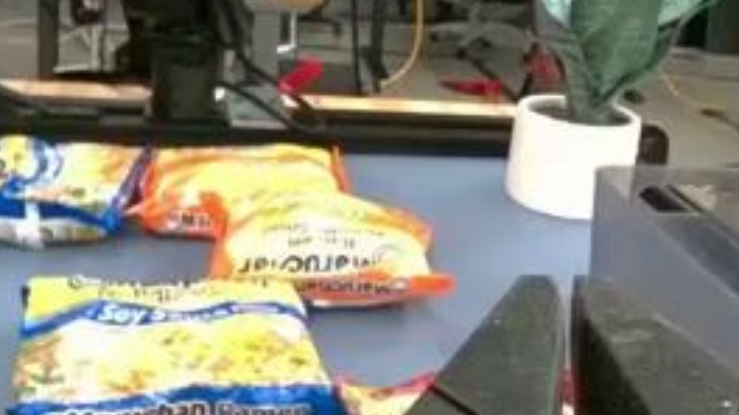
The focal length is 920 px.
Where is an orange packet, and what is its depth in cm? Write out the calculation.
Location: (323, 242)
Endpoints: (216, 248), (426, 248)
Size in pixels = 426 - 216 = 210 px
Actual size ≈ 11.2 cm
Depth = focal length · actual size / size in pixels = 920 · 11.2 / 210 = 49.1 cm
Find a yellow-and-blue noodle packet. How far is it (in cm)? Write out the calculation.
Location: (180, 360)
Endpoints: (19, 356), (321, 361)
Size in pixels = √((321 - 19)² + (361 - 356)²) = 302 px
Actual size ≈ 12.2 cm
Depth = focal length · actual size / size in pixels = 920 · 12.2 / 302 = 37.2 cm
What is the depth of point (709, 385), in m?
0.076
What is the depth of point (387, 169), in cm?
72.6
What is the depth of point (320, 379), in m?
0.386
